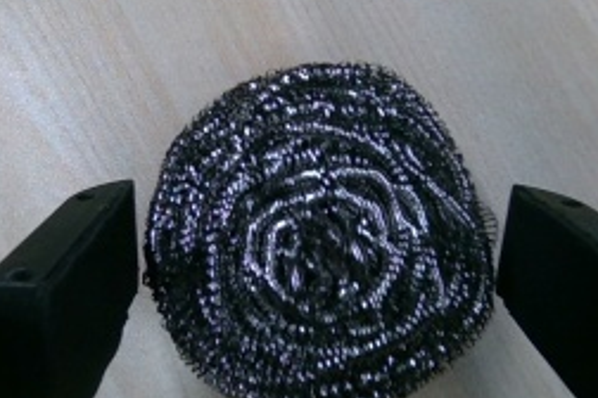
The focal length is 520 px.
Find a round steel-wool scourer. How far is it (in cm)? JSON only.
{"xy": [319, 242], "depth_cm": 7.8}
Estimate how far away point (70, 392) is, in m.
0.07
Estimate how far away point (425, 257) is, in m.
0.08
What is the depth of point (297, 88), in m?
0.08
